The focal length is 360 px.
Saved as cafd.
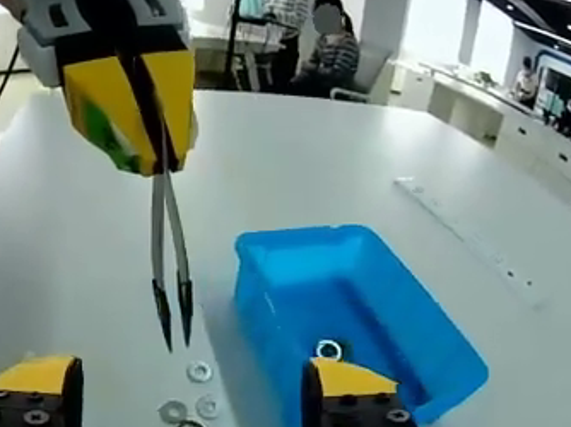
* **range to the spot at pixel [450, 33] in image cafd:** 4.64 m
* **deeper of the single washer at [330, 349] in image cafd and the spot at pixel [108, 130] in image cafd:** the single washer at [330, 349] in image cafd
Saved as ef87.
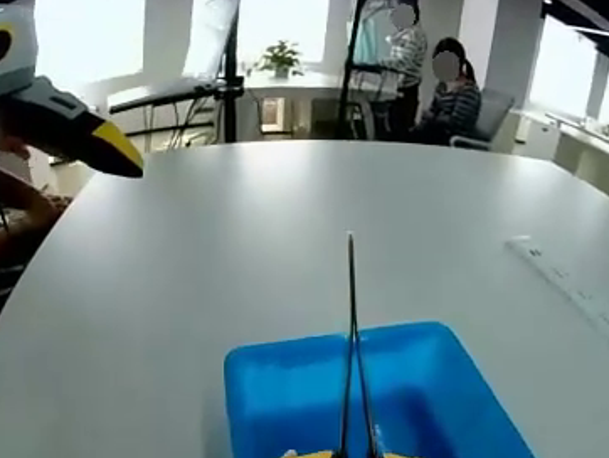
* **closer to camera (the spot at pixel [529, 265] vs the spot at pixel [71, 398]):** the spot at pixel [71, 398]
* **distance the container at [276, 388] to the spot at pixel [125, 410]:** 0.10 m
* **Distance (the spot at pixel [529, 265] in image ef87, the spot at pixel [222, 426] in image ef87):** 0.35 m
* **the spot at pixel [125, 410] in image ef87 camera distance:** 0.18 m
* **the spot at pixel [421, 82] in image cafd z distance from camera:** 2.99 m
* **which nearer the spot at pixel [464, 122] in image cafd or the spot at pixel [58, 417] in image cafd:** the spot at pixel [58, 417] in image cafd
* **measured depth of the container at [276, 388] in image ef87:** 0.17 m
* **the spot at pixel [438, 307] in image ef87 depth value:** 0.27 m
